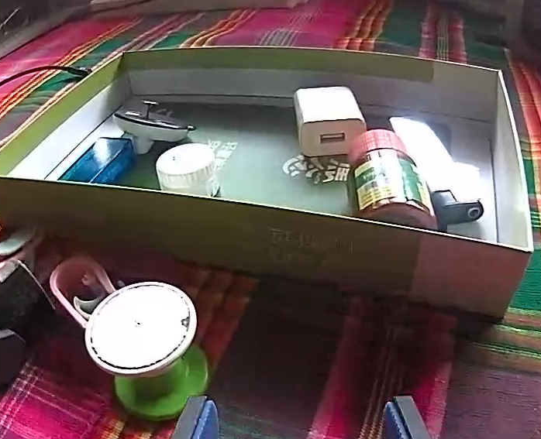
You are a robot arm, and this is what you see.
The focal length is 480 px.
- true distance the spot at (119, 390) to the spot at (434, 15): 46.1 cm
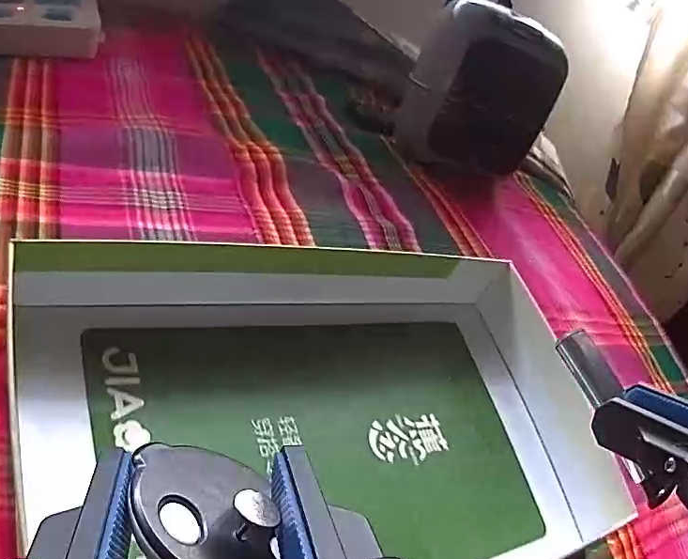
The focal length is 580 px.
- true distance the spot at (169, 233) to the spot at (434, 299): 13.5 cm
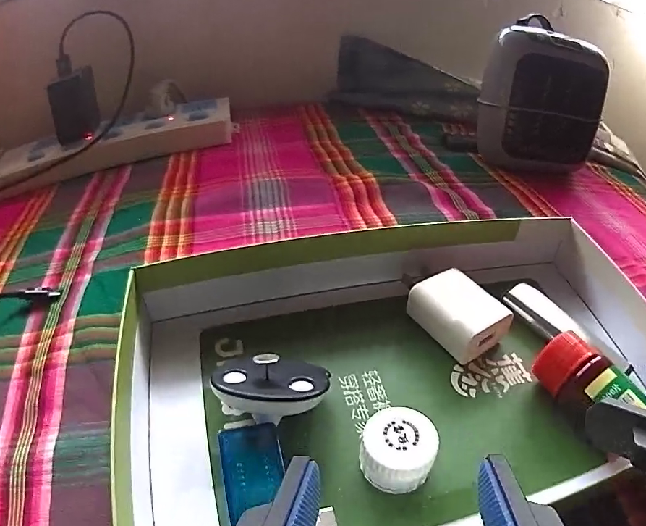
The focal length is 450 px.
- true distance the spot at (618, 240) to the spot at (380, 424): 26.8 cm
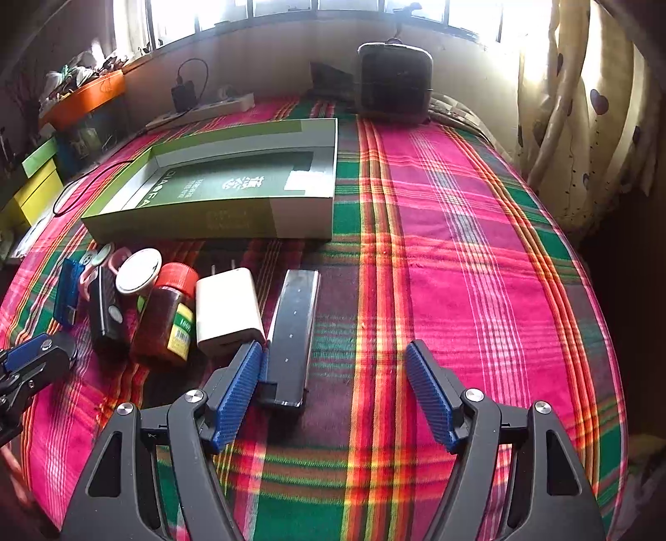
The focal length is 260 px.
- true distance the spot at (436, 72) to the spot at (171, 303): 61.5 cm
